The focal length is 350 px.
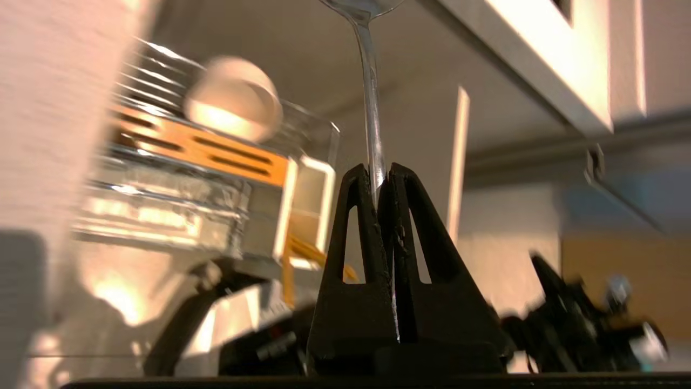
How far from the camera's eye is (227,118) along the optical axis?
491 mm

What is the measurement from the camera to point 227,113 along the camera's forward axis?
48.9 cm
